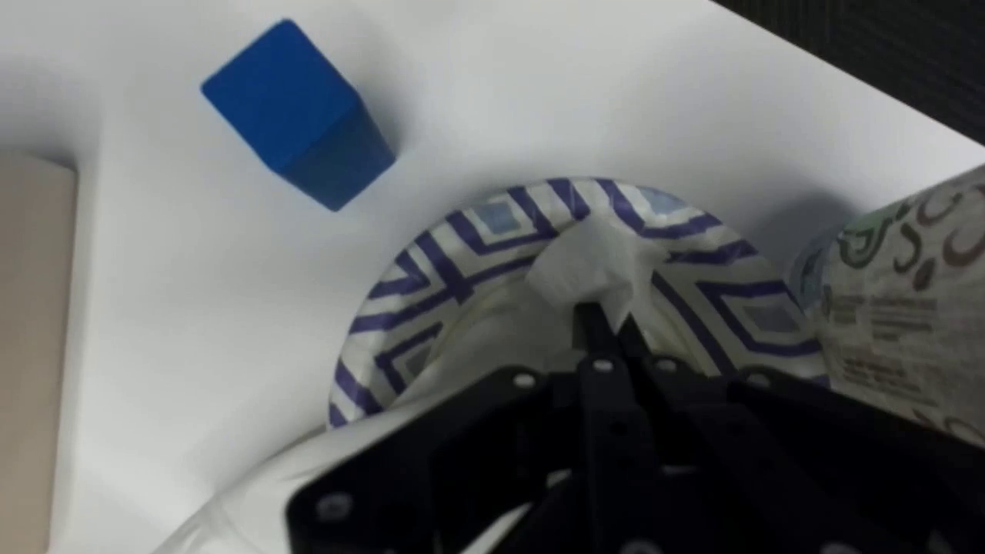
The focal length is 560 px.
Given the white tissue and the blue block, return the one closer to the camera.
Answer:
The blue block
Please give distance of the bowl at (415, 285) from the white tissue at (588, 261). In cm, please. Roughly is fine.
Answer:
6 cm
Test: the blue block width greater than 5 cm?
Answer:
No
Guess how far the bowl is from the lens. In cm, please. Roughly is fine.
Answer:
19 cm
